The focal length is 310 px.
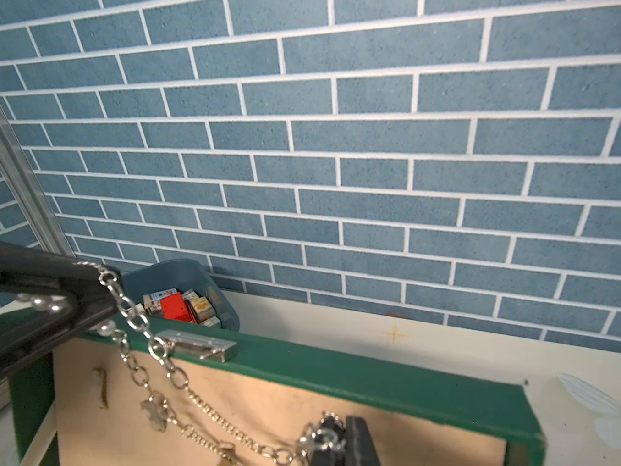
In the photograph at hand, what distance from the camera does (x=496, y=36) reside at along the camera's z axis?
288mm

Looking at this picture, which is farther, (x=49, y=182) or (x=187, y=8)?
(x=49, y=182)

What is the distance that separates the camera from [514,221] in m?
0.343

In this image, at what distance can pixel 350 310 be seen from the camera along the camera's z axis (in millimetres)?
471

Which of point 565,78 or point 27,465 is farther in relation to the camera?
point 565,78

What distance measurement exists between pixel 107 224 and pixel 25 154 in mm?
184

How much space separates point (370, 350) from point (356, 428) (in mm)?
331

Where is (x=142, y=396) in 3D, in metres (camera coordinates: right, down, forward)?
(-0.083, 0.076, 0.157)

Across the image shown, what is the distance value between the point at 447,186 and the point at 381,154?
8.6 cm

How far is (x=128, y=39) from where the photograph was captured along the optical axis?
1.472ft

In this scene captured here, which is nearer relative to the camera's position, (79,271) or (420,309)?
(79,271)

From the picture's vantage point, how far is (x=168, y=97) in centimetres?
46.2

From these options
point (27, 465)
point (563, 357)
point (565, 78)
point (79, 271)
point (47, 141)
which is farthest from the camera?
point (47, 141)

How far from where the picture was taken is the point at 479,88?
1.013 feet

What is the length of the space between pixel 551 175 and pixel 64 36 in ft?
2.155

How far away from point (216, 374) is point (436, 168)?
317mm

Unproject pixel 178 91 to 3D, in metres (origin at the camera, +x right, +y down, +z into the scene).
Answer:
(-0.176, -0.179, 0.451)

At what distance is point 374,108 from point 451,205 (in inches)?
5.53

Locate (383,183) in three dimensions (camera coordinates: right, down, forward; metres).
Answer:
(0.095, -0.057, 0.388)

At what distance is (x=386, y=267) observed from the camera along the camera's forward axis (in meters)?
0.435

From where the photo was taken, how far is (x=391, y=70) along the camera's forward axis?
33.7cm

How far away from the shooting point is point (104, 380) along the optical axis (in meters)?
0.163

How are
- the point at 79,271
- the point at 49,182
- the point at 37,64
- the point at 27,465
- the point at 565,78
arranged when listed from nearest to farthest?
the point at 79,271 < the point at 27,465 < the point at 565,78 < the point at 37,64 < the point at 49,182
